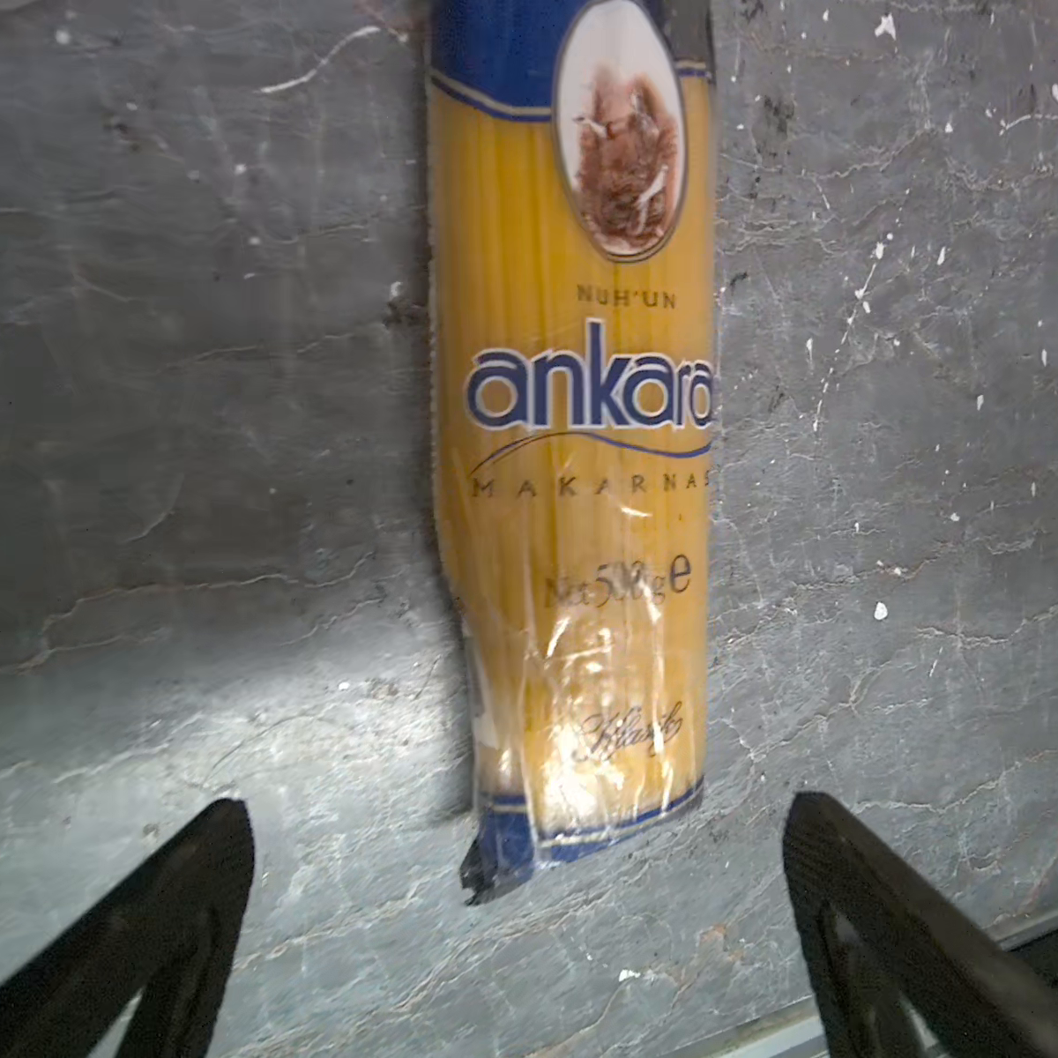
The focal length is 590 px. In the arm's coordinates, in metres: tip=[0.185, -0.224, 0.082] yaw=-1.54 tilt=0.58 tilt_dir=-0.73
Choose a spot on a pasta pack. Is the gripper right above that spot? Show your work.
Pasta pack: at (573, 460)
Where the gripper would land: (403, 689)
Offset right in the picture ≈ 0.033 m
Offset up in the picture ≈ 0.057 m
Picture right, in the arm's axes = (cos(yaw), sin(yaw)) = (cos(-1.54), sin(-1.54)) = (0.031, -1.000)
Picture up, in the arm's axes = (-sin(yaw), cos(yaw)) = (1.000, 0.031)
Move = offset right × picture right + offset up × picture up = 0.033 × (0.031, -1.000) + 0.057 × (1.000, 0.031) = (0.058, -0.031) m
Goal = tip + move = (0.185, -0.224) + (0.058, -0.031) = (0.243, -0.255) m
Distance to move = √(0.058² + (-0.031)²) = 0.066 m
Lined up (within 0.02 m)? 0.066 ≥ 0.02, so no
